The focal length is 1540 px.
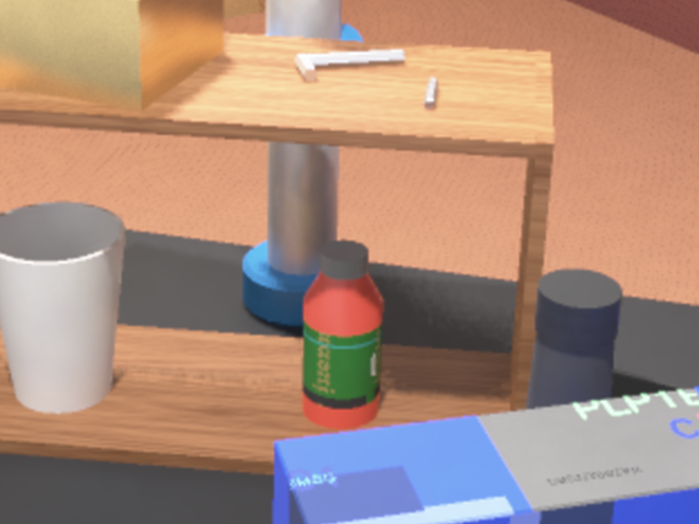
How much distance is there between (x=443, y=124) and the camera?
0.866 meters

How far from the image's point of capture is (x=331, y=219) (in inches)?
43.94

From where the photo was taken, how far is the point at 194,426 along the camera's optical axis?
99.3cm

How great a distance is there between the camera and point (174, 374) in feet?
3.439

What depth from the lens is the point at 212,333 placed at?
1098 millimetres

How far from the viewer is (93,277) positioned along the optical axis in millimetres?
957

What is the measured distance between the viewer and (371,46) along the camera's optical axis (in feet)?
3.221

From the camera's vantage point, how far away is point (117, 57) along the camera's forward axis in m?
0.863

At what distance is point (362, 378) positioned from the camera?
981 millimetres

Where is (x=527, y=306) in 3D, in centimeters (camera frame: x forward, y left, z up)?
(89.2, -10.3, -2.6)
